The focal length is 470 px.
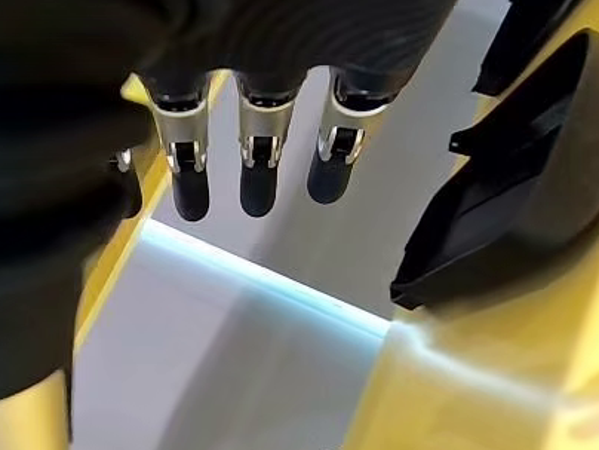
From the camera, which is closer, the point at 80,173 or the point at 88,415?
the point at 80,173

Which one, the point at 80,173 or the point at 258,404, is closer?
the point at 80,173

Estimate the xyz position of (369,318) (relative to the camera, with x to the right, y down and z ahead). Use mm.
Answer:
(111, 149, 749)

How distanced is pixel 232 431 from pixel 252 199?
596 mm

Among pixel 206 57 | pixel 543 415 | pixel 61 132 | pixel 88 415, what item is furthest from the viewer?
pixel 88 415

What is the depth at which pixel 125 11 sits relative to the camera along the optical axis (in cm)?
5.1

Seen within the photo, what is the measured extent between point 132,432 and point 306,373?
0.284 m

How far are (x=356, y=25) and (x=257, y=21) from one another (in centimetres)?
1.6

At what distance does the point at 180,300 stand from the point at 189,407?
17.2 cm

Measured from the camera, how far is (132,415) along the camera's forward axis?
2.202ft

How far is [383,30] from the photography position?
8.0 centimetres

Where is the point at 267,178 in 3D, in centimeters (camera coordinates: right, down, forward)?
(-1.2, -1.6, 17.1)

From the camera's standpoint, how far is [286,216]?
32.68 inches

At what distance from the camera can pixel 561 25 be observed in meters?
0.475

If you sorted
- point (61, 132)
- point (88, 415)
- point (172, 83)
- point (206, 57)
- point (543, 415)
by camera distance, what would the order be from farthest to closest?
1. point (88, 415)
2. point (543, 415)
3. point (172, 83)
4. point (206, 57)
5. point (61, 132)

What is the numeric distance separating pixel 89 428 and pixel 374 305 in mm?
495

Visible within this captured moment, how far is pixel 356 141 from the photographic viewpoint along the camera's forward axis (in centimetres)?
15.0

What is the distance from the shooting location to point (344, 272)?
2.620 feet

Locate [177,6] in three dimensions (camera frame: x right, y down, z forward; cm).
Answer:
(-1.5, -2.5, 5.8)

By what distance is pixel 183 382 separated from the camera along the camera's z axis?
69.4cm

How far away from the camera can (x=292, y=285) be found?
2.496ft

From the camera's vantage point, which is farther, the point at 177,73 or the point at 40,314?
the point at 177,73

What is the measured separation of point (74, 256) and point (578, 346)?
0.201 meters
